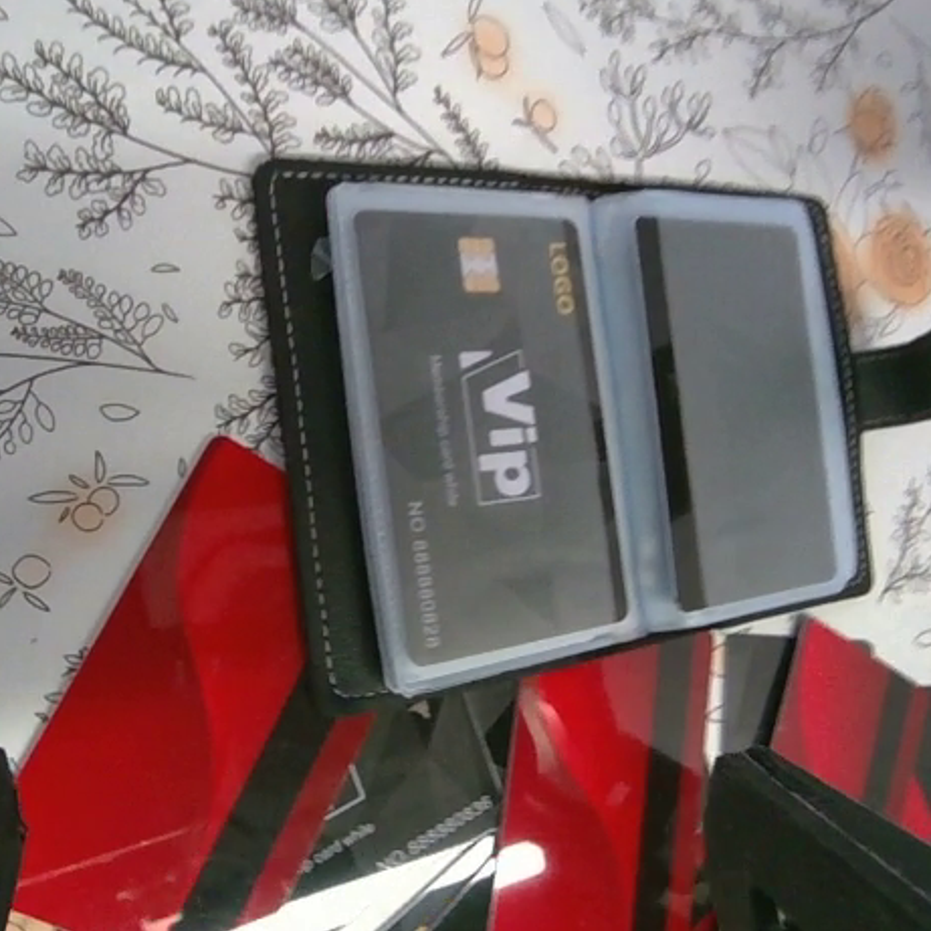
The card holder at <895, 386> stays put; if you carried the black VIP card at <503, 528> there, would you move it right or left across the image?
right
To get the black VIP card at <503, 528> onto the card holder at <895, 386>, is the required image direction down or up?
up
